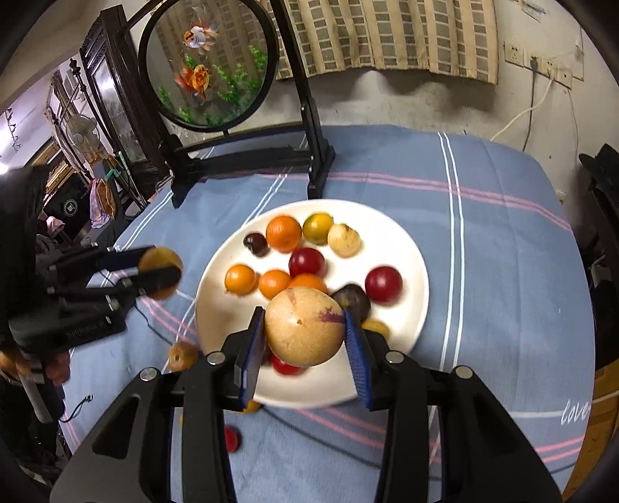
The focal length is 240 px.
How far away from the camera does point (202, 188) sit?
496 millimetres

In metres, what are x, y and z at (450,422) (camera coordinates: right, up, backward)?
(0.043, -0.051, -0.048)

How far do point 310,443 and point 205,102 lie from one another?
0.52m

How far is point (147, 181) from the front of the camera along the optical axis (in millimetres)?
1468

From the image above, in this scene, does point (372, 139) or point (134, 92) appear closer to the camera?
point (372, 139)

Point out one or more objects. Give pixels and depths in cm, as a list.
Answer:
- pale tan fruit [303,326]: 9.8 cm

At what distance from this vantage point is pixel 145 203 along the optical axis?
1628mm

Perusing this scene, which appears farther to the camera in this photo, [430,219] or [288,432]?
[430,219]

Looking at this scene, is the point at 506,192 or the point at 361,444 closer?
the point at 361,444

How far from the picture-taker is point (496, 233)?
23.2cm

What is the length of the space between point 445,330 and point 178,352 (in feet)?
0.95

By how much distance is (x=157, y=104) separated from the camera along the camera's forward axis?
348 millimetres

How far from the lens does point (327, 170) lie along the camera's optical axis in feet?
1.32

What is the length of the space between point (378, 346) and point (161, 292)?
0.15m

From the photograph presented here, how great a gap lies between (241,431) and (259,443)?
0.02 metres

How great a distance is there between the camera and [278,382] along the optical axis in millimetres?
198

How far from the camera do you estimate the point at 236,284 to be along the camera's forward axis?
0.26 meters

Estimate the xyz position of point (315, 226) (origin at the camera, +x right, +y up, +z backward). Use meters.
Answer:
(0.011, 0.032, -0.287)
